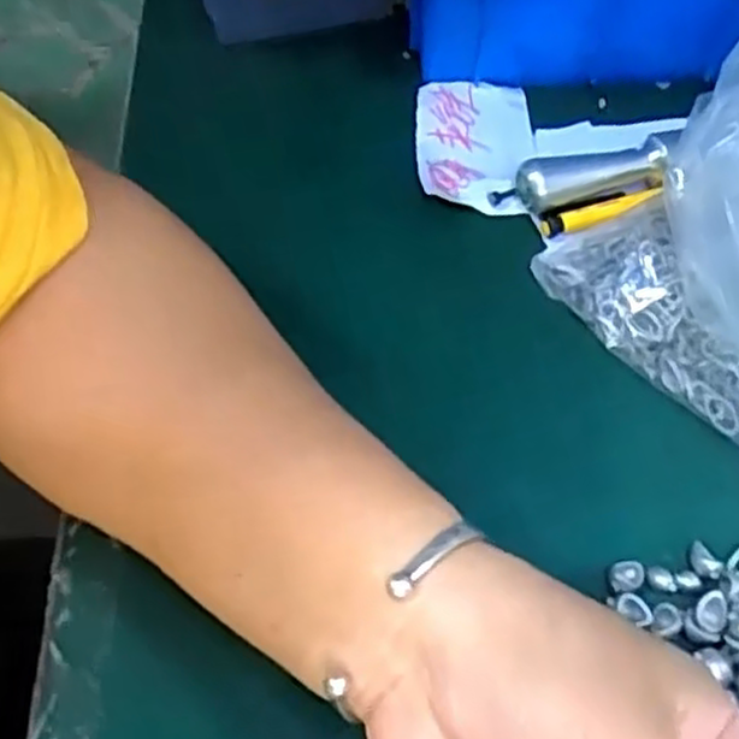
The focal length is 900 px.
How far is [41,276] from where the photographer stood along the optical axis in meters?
0.26

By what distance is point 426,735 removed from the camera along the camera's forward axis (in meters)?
0.22

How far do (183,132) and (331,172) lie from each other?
0.223ft

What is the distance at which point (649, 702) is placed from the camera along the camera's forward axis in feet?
0.67

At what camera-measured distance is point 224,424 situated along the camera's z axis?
0.833 ft

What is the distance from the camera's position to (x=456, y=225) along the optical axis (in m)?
0.37

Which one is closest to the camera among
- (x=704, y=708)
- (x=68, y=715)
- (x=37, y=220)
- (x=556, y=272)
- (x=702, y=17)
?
(x=704, y=708)

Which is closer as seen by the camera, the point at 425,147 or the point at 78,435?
the point at 78,435

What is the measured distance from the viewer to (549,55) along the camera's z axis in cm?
40.2

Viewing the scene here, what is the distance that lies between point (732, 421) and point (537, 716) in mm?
162

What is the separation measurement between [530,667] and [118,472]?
0.12m

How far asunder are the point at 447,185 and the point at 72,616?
8.40 inches

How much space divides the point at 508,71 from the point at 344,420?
0.22 metres

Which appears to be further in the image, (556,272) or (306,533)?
(556,272)

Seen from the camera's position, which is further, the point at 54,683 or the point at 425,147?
the point at 425,147

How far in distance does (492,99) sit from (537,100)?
20 millimetres

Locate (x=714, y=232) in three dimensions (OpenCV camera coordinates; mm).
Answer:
(121, -48, 303)

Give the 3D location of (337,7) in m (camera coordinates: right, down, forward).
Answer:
(-0.015, -0.169, 0.405)

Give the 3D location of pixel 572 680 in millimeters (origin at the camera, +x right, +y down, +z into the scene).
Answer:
(45, 68, 204)

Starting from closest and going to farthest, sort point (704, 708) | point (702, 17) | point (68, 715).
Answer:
point (704, 708) < point (68, 715) < point (702, 17)

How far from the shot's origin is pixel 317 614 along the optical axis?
9.16 inches

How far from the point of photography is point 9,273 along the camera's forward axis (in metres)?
0.25

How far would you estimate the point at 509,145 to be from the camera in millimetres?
386
